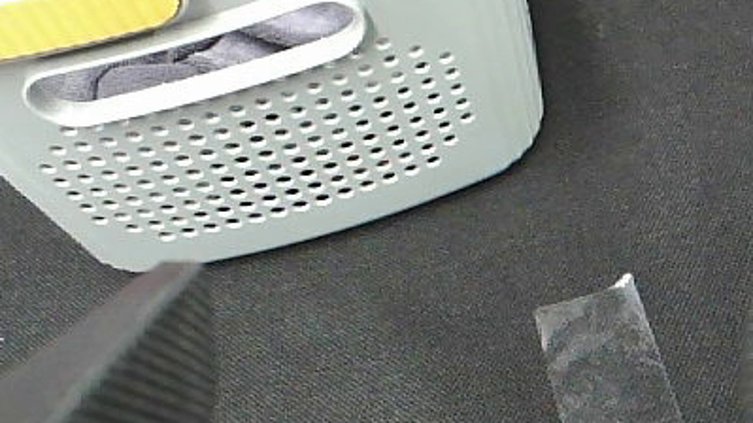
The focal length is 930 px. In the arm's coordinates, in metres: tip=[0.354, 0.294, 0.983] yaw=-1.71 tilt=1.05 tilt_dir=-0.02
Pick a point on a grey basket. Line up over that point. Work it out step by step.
Grey basket: at (333, 161)
Where the gripper would land: below the image
Gap right in the image ≈ -0.097 m
Gap up in the image ≈ 0.167 m
Image right, in the arm's axes = (cos(yaw), sin(yaw)) = (cos(-1.71), sin(-1.71)) = (-0.139, -0.990)
Image up, in the arm's axes = (-sin(yaw), cos(yaw)) = (0.990, -0.139)
Move = gap right * image right + gap up * image up = -0.097 * (-0.139, -0.990) + 0.167 * (0.990, -0.139) = (0.179, 0.073) m
Goal = tip + move = (0.354, 0.294) + (0.179, 0.073) = (0.533, 0.367) m
Length of the move = sqrt(0.179^2 + 0.073^2) = 0.193 m
Lined up before moving (within 0.02 m)? 0.193 >= 0.02, so no
